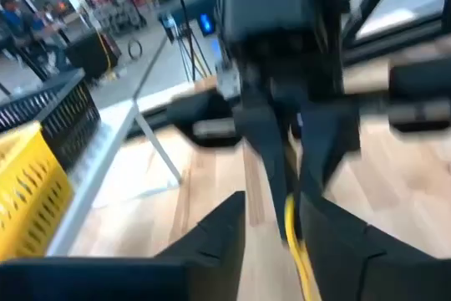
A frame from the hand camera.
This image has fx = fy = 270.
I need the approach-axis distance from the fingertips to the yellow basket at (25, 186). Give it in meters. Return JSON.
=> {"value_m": 0.056}
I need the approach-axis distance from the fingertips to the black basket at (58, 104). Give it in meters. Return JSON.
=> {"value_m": 0.155}
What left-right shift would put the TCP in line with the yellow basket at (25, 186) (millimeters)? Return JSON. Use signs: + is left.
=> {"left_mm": 154}
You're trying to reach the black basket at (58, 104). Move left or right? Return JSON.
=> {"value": "left"}
